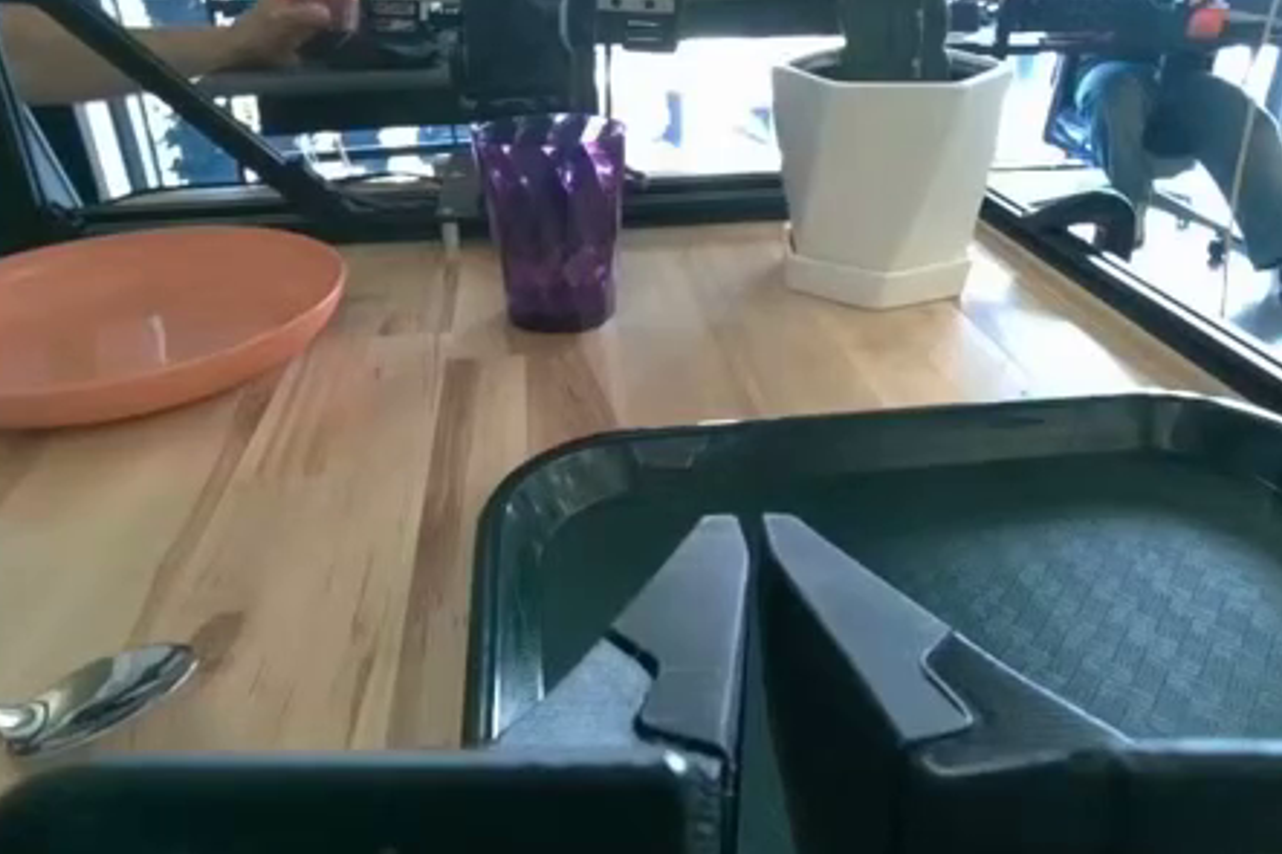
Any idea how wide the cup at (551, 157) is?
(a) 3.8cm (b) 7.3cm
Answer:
b
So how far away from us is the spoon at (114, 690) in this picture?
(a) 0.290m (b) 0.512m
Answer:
a
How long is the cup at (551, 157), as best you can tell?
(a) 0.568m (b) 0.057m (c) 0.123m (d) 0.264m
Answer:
c
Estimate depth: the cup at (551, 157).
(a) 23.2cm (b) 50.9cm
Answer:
b
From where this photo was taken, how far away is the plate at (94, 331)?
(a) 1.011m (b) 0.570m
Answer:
b
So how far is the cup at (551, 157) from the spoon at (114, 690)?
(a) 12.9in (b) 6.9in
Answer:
a
